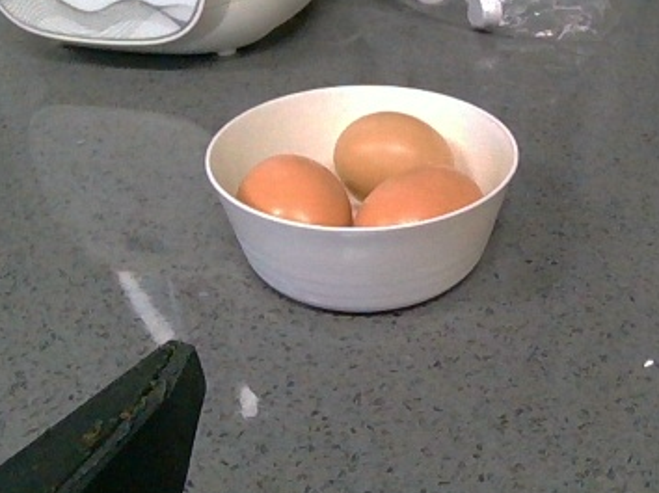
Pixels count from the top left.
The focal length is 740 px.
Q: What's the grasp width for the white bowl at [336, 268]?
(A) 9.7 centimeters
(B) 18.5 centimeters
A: A
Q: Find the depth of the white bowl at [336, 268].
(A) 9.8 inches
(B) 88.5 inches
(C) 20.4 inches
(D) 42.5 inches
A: A
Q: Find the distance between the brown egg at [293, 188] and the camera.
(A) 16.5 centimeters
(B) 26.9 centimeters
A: B
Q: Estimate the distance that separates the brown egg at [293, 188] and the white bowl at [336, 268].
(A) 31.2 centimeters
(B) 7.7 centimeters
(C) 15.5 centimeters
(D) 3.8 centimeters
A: D
